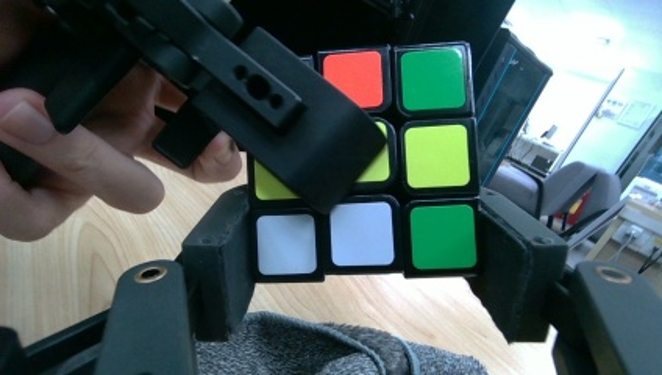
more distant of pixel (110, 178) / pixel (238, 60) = pixel (110, 178)
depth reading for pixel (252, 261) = 85 millimeters
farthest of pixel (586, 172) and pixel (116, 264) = pixel (586, 172)
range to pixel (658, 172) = 3435 millimeters
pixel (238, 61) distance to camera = 75 millimeters
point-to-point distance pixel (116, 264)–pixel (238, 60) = 230 millimeters
